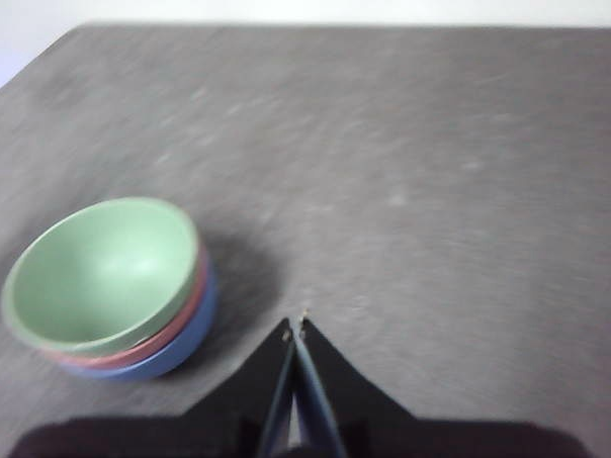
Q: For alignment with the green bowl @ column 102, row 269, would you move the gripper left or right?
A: left
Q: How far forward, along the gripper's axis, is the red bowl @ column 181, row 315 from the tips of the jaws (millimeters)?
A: 196 mm
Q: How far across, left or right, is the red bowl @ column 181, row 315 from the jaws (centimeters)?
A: 8.8 cm left
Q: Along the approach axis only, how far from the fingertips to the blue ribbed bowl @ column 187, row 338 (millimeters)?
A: 207 mm
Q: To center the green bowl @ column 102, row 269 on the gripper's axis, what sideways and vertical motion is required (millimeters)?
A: 183 mm left / 110 mm down
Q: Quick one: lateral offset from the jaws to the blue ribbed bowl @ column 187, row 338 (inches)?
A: 3.5 in left
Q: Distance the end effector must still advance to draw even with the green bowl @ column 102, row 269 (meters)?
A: 0.282 m
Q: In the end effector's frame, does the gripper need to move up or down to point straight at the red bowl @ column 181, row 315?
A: down
